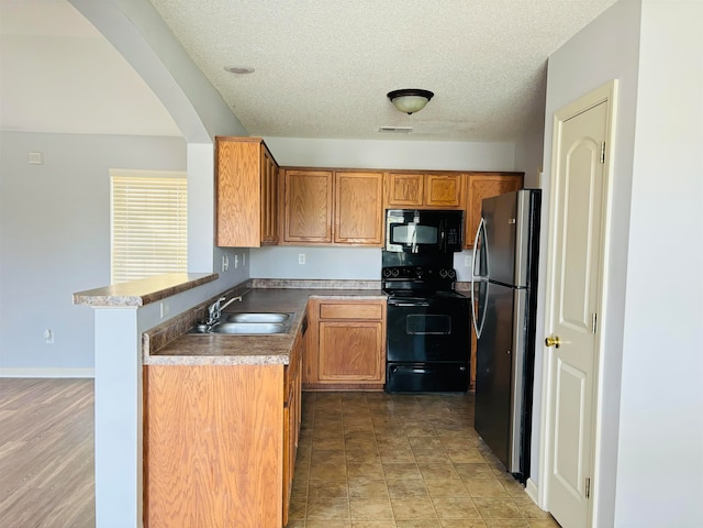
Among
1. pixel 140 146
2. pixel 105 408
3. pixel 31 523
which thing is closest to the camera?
pixel 105 408

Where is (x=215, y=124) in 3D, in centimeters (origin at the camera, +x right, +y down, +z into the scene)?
(-95, -97, 306)

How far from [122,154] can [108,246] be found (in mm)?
925

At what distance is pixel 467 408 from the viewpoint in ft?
12.3

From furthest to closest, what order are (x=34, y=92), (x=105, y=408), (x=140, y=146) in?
(x=140, y=146) > (x=34, y=92) > (x=105, y=408)

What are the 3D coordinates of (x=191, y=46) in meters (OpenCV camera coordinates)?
(-0.87, -1.18, 2.37)

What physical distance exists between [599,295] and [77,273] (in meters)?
4.51

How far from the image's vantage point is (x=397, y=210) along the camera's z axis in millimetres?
4301

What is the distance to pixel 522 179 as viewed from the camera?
435 centimetres

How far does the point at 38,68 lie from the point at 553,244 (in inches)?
151

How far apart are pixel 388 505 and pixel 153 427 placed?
1296mm

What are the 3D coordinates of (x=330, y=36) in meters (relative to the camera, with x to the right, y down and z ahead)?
(-0.11, -1.15, 2.22)

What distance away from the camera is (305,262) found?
459cm

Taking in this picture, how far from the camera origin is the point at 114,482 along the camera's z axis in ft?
5.79

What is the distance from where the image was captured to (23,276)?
4.29 m

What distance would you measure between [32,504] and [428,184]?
376 cm

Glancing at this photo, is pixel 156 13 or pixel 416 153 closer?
pixel 156 13

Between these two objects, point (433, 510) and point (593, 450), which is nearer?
point (593, 450)

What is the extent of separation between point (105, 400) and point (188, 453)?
1.35ft

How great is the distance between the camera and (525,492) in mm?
2504

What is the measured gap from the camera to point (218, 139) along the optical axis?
10.0 feet

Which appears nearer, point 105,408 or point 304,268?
point 105,408

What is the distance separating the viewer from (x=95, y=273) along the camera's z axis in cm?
436
